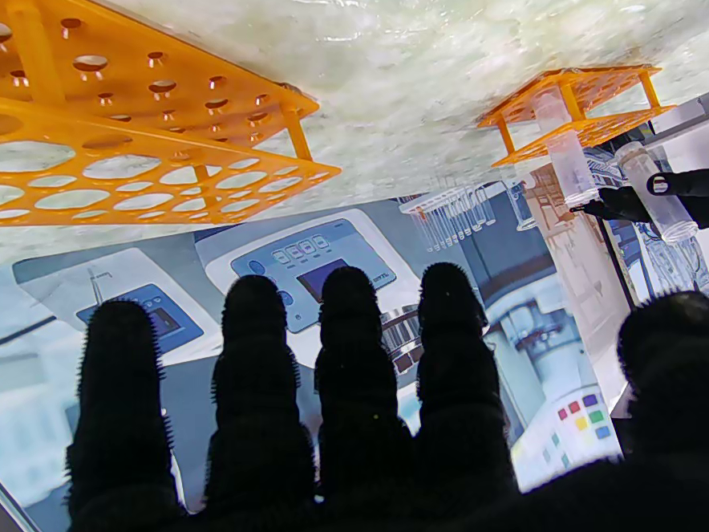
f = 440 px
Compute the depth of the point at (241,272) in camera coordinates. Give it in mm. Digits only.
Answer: 722
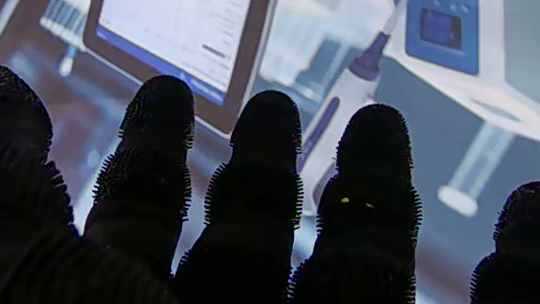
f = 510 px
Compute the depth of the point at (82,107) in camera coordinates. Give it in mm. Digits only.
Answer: 837
